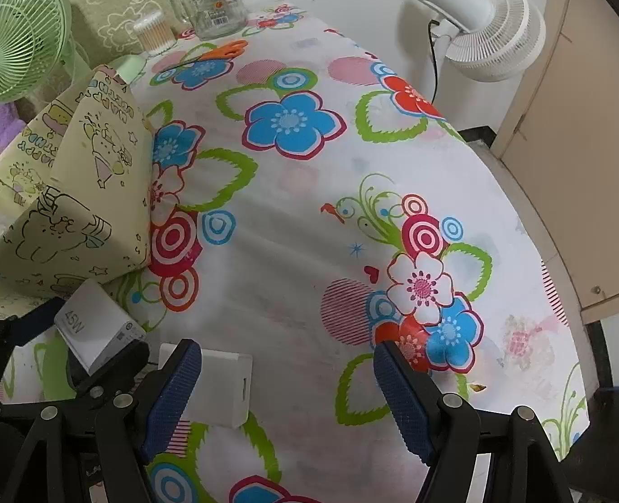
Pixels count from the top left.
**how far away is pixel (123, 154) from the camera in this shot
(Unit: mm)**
155 mm.

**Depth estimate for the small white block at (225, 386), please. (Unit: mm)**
114 mm.

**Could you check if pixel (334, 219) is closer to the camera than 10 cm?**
No.

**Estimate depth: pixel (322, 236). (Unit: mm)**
165 mm.

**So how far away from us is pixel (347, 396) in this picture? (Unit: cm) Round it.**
13 cm.

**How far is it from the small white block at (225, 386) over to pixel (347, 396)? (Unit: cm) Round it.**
6 cm.

